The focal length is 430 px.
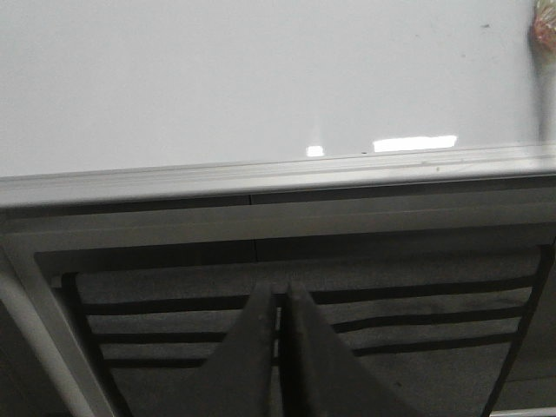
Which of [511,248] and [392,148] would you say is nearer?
[392,148]

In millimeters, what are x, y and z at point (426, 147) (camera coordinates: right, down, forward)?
(92, -27, 268)

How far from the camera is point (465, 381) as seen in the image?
1.501 ft

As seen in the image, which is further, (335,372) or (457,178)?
(457,178)

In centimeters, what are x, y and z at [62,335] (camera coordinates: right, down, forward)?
(-19.5, 13.1, 39.1)

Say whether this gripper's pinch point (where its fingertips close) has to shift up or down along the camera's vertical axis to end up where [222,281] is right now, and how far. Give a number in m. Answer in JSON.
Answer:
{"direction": "down", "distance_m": 0.044}

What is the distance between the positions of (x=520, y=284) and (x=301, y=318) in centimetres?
35.0

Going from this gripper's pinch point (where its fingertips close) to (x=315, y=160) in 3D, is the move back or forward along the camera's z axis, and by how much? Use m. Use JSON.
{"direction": "forward", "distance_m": 0.153}

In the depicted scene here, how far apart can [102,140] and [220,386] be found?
23.3cm

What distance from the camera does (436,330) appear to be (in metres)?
0.402

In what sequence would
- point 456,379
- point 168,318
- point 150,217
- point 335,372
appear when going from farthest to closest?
1. point 456,379
2. point 168,318
3. point 150,217
4. point 335,372

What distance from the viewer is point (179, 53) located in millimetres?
266

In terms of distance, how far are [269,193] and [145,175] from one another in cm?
7.9

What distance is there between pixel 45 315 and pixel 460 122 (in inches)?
14.22

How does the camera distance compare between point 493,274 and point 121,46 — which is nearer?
point 121,46

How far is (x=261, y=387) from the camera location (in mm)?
68

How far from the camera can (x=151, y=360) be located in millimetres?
414

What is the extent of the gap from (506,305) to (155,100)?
0.342 metres

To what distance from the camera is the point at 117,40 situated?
26.6 cm

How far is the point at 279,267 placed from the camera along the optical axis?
35.7 cm

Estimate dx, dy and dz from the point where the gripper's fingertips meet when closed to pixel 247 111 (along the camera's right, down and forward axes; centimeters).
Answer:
(-1.9, -8.3, 15.1)

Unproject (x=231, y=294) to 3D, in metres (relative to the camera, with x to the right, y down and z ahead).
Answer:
(-0.041, 0.090, 0.370)

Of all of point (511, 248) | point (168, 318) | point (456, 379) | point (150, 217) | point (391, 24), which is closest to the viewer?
point (391, 24)

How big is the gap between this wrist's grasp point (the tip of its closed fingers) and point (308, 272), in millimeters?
246

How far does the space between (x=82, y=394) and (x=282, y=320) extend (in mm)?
450

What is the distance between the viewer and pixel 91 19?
265 mm

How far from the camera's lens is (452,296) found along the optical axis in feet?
1.235
